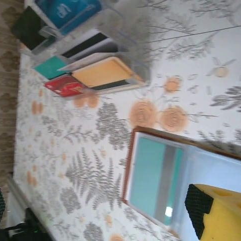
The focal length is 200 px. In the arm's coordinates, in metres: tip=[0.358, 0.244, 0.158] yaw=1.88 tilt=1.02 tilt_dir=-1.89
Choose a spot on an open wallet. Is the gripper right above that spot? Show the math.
Open wallet: at (151, 175)
Spot straight below the gripper: (212, 166)
Gap right in the picture: about -0.067 m
Gap up in the picture: about -0.019 m
Picture right, in the arm's axes = (cos(yaw), sin(yaw)) = (cos(1.88), sin(1.88)) = (-0.304, 0.953)
Picture up, in the arm's axes = (-sin(yaw), cos(yaw)) = (-0.953, -0.304)
Move = gap right * picture right + gap up * picture up = -0.067 * (-0.304, 0.953) + (-0.019) * (-0.953, -0.304) = (0.038, -0.058) m
Target = tip + move = (0.358, 0.244) + (0.038, -0.058) = (0.396, 0.186) m
Distance to move = sqrt(0.038^2 + (-0.058)^2) = 0.069 m
Lined up (within 0.02 m)? 0.069 >= 0.02, so no
